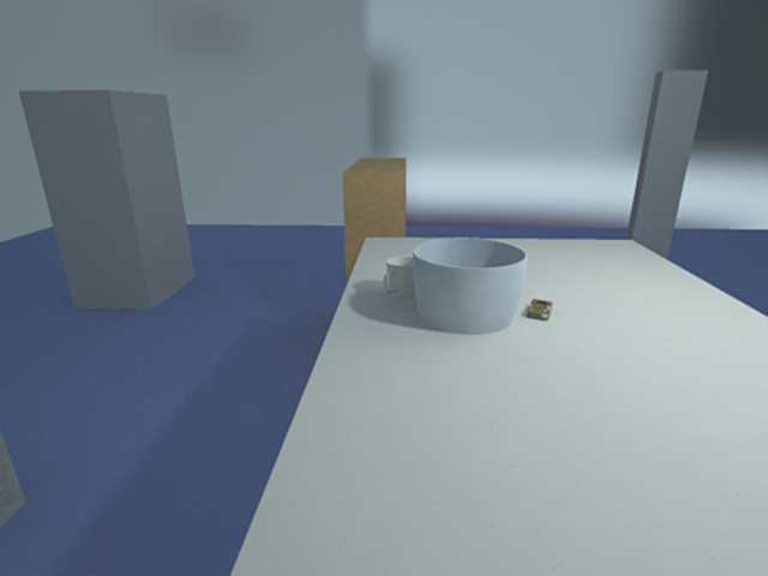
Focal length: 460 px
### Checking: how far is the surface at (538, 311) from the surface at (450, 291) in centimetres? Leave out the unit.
26.0

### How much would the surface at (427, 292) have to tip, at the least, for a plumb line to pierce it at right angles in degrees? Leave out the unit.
84

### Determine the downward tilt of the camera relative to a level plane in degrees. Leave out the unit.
20

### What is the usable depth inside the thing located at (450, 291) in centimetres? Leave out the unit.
14.5

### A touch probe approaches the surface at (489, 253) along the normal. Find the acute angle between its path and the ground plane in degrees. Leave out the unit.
2

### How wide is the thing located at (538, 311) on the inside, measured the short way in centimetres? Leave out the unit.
3.2

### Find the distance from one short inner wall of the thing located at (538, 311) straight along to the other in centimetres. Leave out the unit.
7.0

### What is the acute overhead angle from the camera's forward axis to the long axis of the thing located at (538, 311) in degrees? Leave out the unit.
26

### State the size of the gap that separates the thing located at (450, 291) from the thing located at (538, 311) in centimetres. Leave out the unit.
2.6

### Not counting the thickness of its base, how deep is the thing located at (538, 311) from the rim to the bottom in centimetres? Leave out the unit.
0.8

